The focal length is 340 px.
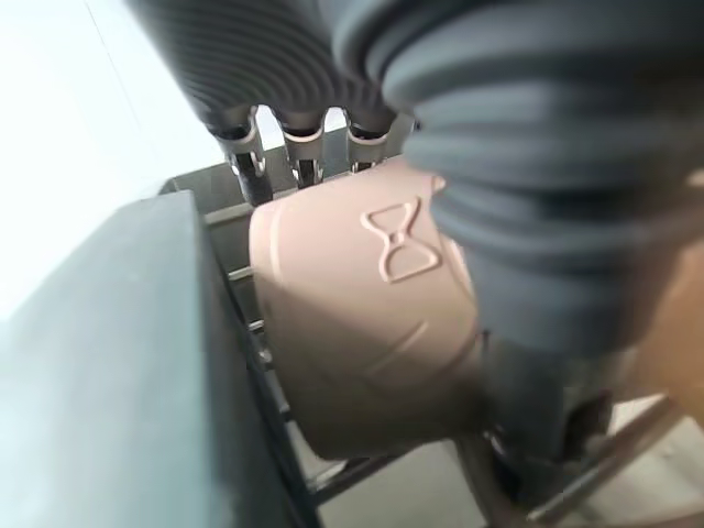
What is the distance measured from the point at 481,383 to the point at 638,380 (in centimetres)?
3.8

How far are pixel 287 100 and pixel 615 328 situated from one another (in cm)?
8.7

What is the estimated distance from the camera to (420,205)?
0.083 meters

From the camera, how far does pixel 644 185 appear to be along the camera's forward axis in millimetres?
46

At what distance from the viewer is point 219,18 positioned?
63mm

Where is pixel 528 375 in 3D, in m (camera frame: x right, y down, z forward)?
(0.035, 0.018, 0.069)

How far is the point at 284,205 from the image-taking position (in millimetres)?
95

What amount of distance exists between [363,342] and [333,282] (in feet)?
0.052

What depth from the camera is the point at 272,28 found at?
0.211 ft

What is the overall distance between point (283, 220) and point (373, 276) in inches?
1.17

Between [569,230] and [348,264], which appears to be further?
[348,264]

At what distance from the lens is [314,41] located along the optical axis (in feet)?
0.218

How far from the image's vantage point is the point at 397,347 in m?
0.077

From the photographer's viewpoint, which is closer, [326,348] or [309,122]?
[326,348]

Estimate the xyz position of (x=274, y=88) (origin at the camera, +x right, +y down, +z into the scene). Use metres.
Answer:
(-0.020, -0.047, 0.083)

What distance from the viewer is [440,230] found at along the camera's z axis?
69mm

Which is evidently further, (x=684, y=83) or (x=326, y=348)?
(x=326, y=348)

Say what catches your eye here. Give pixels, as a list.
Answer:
- cup (363, 319)
